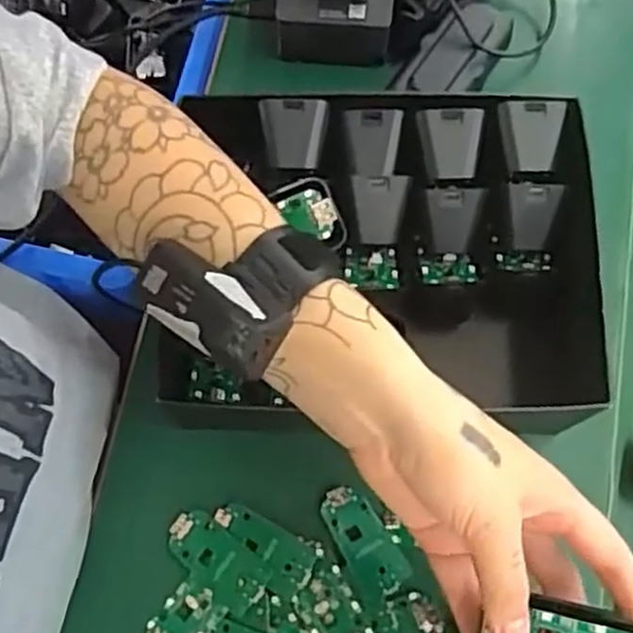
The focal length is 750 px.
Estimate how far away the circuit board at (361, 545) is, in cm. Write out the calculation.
Endpoints: (335, 488), (393, 596)
True span: about 7.1 cm
Span in pixels = sqrt((393 - 335)^2 + (596 - 488)^2) = 123 px
Depth = focal length * true span / span in pixels = 750 * 7.1 / 123 = 43.3 cm
